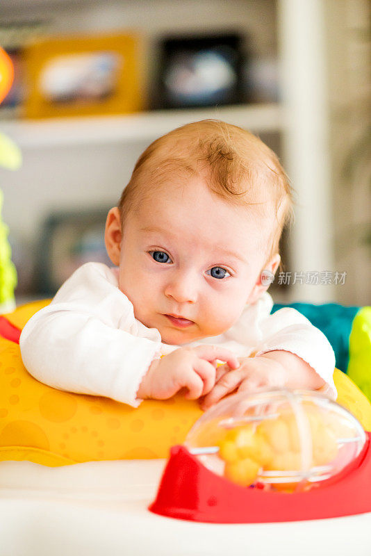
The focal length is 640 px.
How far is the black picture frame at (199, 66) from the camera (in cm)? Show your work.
Opposite edges: (155, 71), (245, 71)
Actual span ≈ 33.5 cm
Span in the image = 245 − 155 = 90 px
Distance from the camera = focal length × actual span / span in the image = 640 × 33.5 / 90 = 238.2 cm
